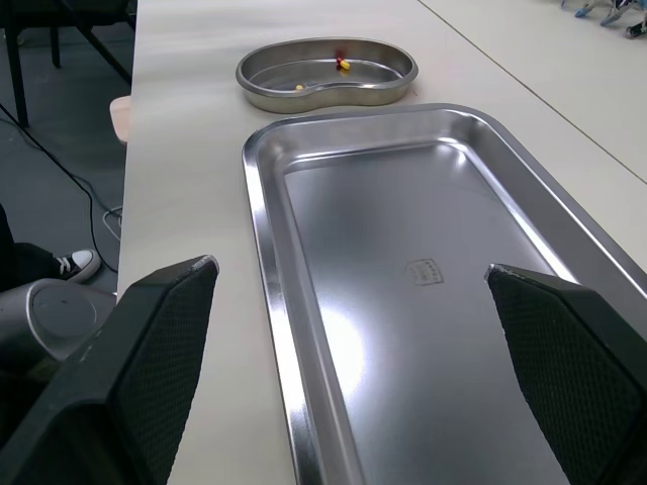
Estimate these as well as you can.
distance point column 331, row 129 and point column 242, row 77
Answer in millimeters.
around 112 millimeters

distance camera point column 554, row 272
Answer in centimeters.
around 24.7 centimeters

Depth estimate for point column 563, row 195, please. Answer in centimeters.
around 25.8 centimeters

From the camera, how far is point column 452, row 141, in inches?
around 13.1 inches

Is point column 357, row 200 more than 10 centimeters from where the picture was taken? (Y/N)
Y

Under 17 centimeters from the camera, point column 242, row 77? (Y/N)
N

